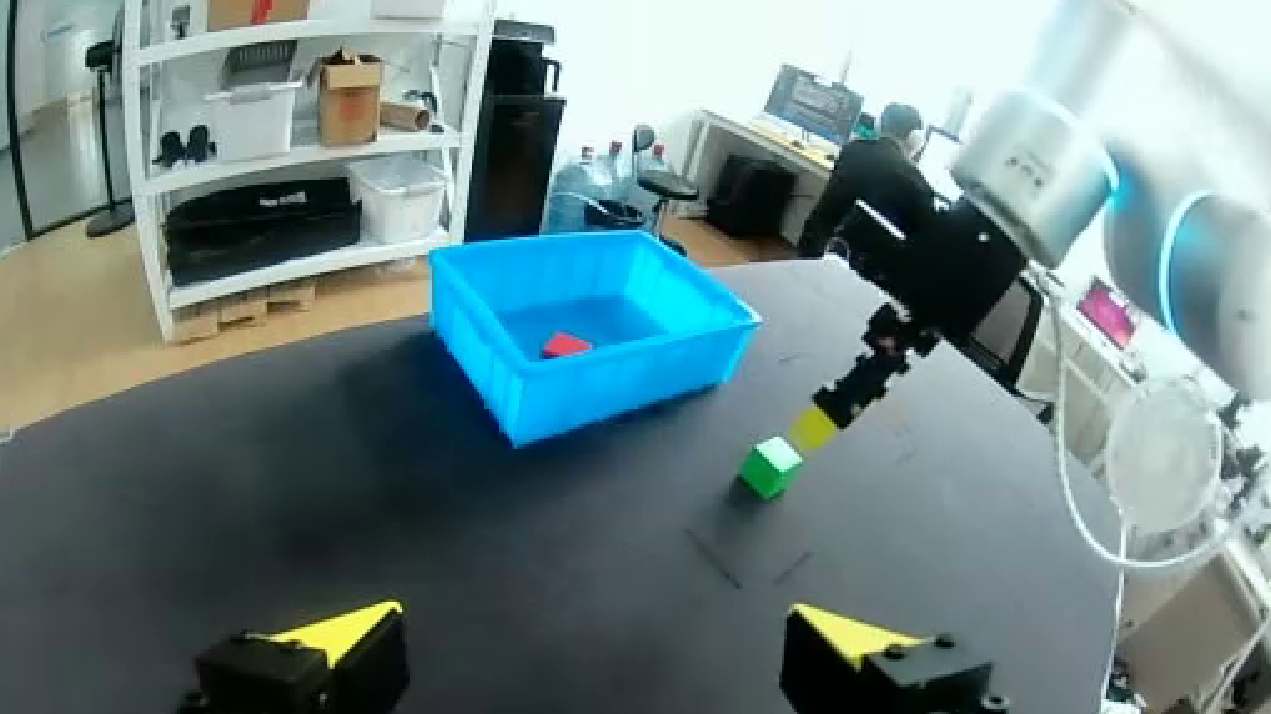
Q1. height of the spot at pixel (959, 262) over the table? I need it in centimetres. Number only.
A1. 20.5

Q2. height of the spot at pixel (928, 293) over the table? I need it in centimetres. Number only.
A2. 17.8

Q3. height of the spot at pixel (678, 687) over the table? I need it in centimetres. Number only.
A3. 0.0

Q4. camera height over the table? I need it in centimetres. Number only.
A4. 24.9

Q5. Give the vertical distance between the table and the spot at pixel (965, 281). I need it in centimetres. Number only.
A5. 19.7

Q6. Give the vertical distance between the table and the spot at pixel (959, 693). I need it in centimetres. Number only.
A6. 19.1

